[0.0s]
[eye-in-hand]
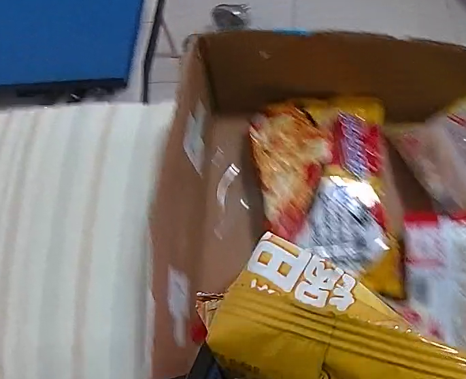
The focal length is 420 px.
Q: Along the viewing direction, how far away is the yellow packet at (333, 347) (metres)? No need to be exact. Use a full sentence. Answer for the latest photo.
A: The yellow packet at (333, 347) appears at a camera distance of 0.08 m.
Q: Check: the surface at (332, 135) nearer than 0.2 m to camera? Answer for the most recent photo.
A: no
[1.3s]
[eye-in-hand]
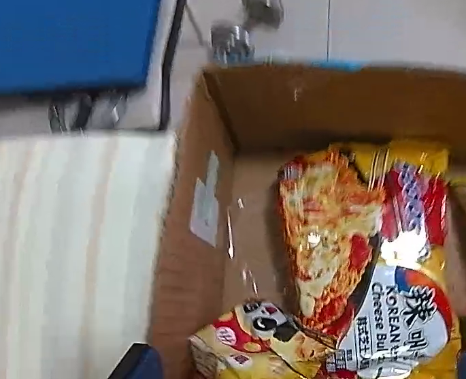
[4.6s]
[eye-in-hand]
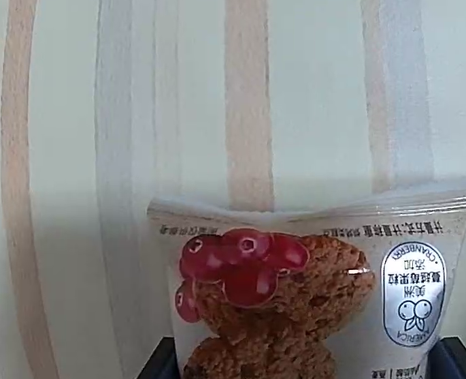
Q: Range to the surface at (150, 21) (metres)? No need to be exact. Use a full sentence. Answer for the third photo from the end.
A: Measured from the camera, the surface at (150, 21) is 0.84 m away.
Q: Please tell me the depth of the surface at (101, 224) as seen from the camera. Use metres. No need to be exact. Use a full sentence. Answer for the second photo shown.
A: The scene depth at the surface at (101, 224) is 0.35 m.
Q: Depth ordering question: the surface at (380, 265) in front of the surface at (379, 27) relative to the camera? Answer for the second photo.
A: yes
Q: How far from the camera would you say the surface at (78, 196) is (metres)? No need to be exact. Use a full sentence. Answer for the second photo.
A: From the lens, the surface at (78, 196) is about 0.36 m away.
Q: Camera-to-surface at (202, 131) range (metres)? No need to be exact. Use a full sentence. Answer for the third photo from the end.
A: The image puts the surface at (202, 131) at a depth of 0.36 m.
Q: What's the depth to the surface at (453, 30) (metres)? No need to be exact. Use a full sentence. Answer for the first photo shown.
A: The range from the camera to the surface at (453, 30) is 1.30 m.
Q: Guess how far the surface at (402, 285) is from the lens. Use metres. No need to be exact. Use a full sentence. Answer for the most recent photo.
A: The depth of the surface at (402, 285) is 0.09 m.
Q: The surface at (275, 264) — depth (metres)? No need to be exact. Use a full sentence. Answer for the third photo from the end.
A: Measured from the camera, the surface at (275, 264) is 0.10 m away.
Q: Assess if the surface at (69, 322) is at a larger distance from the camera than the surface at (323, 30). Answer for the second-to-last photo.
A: no
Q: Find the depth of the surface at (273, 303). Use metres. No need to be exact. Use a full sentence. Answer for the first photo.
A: From the lens, the surface at (273, 303) is about 0.09 m away.
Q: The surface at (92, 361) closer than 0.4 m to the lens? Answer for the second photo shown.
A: yes
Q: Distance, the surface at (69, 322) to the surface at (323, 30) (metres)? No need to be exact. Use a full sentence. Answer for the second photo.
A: The surface at (69, 322) and the surface at (323, 30) sit about 1.13 m from each other.
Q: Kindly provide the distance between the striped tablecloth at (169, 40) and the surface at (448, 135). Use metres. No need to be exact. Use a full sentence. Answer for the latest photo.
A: The striped tablecloth at (169, 40) and the surface at (448, 135) are 0.10 m apart.
